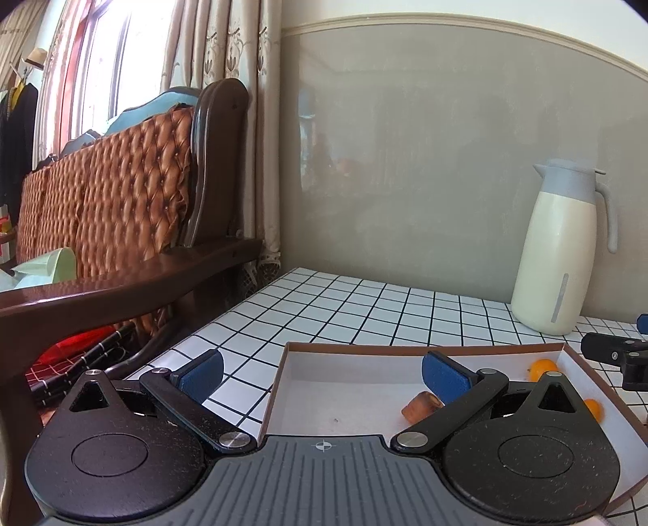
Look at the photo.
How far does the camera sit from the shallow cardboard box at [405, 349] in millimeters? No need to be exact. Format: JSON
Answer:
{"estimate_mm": 283}
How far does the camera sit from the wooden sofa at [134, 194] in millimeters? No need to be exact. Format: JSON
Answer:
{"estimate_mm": 540}
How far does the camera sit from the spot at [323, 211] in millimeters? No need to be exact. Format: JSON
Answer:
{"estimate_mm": 628}
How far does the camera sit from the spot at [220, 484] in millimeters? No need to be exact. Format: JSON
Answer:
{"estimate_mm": 45}
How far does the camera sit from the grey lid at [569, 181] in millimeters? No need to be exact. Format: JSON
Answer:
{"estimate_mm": 320}
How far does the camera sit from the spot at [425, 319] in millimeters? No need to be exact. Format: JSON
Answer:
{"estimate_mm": 442}
